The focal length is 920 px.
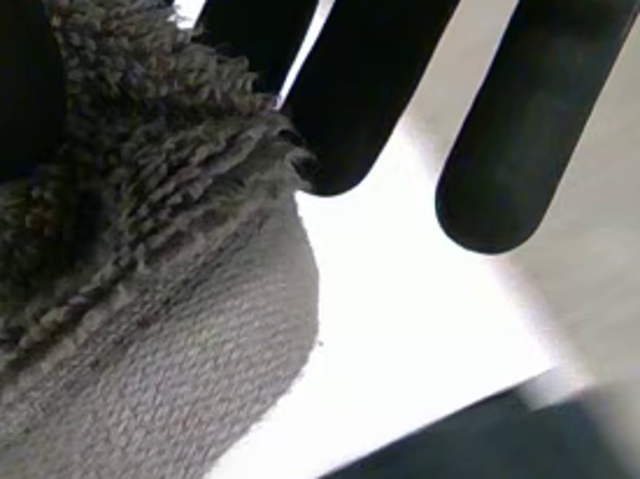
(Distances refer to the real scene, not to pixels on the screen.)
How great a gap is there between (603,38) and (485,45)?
46.9cm

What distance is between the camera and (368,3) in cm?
14.6

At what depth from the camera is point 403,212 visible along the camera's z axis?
54.8cm

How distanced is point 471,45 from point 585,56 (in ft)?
1.55

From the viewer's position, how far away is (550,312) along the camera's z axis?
614 millimetres

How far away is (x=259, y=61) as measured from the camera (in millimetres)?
148

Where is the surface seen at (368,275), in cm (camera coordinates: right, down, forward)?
(2.3, 1.8, 46.2)

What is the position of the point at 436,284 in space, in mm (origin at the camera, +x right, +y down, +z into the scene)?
(64, 25, 529)

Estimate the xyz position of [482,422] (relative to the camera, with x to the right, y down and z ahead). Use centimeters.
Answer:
(4.8, 5.5, 28.7)

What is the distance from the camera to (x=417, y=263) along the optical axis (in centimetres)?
52.1

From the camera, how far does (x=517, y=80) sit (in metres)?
0.14

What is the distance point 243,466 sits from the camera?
303 millimetres

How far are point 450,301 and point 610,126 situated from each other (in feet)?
0.49

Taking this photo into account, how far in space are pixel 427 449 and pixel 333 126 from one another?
138 mm

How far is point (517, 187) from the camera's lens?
0.453ft

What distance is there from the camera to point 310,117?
0.15 m
